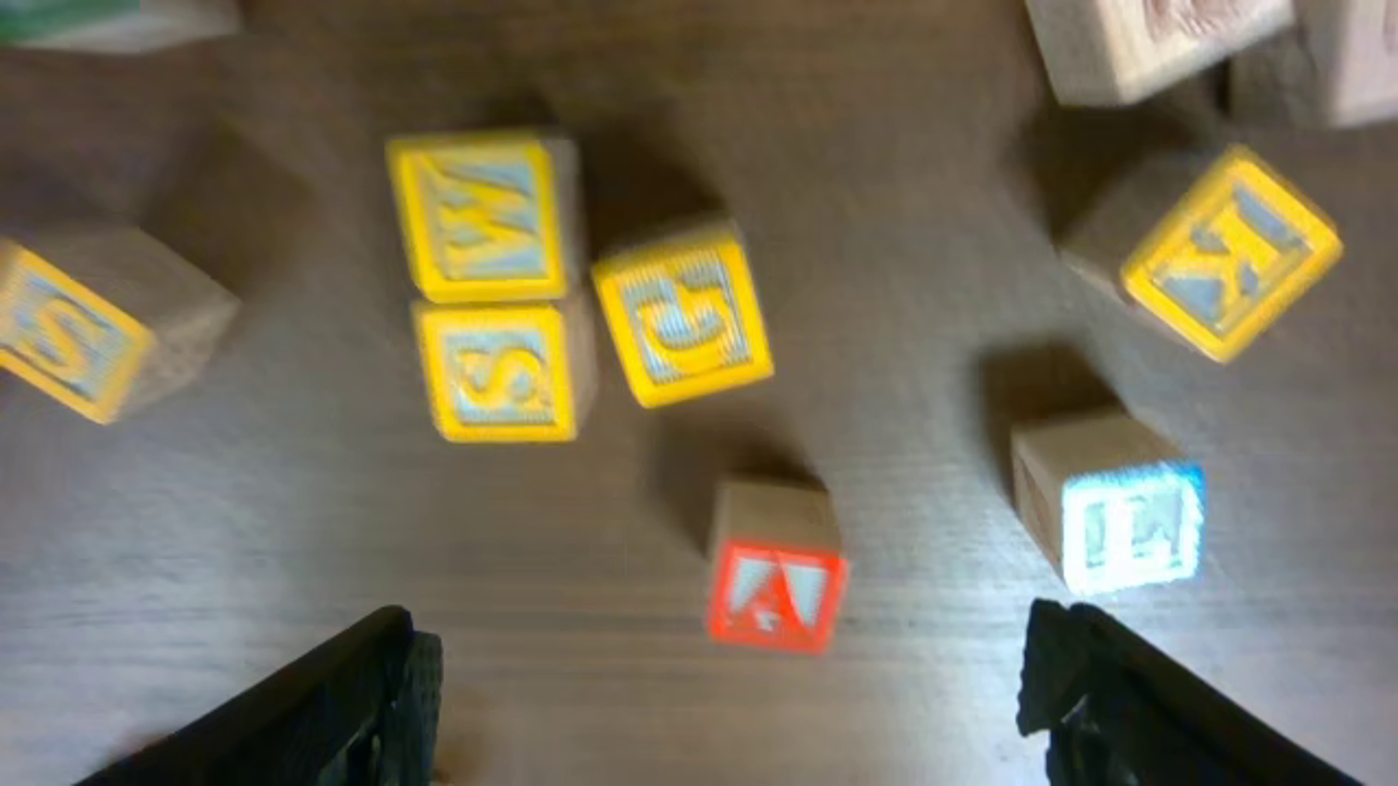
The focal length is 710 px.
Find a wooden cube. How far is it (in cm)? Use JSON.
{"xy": [778, 549], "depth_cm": 16.9}
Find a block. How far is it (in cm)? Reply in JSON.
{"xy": [678, 293], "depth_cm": 14.6}
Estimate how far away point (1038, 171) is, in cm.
16.4
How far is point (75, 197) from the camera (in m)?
0.175
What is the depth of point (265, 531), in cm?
21.0
